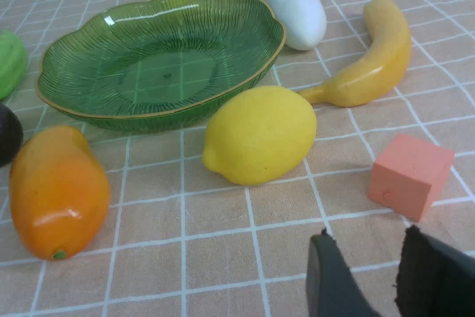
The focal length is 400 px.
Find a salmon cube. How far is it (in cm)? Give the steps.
Position in the image: (410, 174)
Opposite edges: (392, 209), (425, 140)
Span in the image = sqrt((425 - 392)**2 + (209 - 140)**2) = 76 px
Physical span ~ 4.8 cm
Depth = focal length * physical span / span in the image = 400 * 4.8 / 76 = 25.3 cm
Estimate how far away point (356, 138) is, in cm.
31.7
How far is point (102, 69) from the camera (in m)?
0.458
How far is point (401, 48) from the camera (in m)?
0.339
